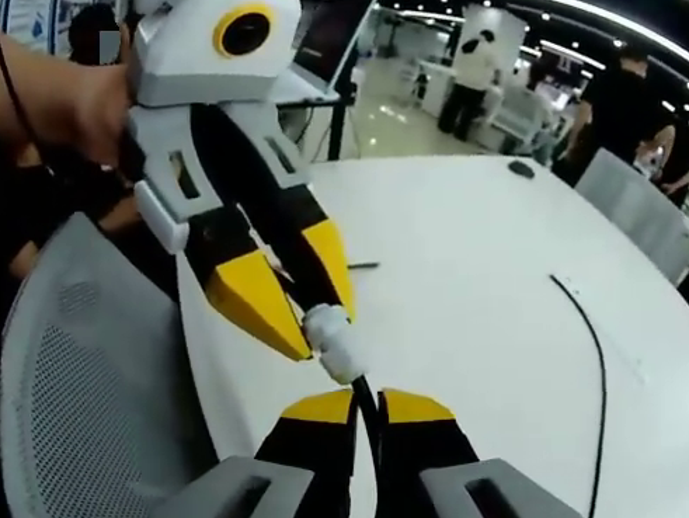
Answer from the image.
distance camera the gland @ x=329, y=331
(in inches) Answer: Close to 4 in.
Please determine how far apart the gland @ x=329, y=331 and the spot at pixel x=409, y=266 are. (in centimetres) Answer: I get 33 cm.
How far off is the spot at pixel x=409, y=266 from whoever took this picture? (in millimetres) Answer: Looks like 425 mm.
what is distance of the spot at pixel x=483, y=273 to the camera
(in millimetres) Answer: The depth is 437 mm.
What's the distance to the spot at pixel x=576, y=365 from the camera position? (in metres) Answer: 0.32 m, roughly.
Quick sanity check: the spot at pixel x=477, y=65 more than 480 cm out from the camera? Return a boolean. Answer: false
